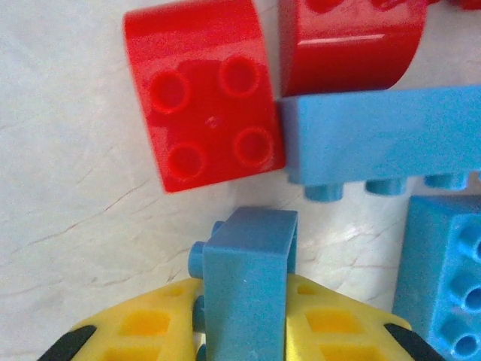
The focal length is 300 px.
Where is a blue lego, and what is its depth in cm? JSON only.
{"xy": [381, 138], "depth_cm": 6.2}
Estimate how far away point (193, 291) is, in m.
0.079
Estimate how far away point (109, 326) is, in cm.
6.2
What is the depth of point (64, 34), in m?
0.081
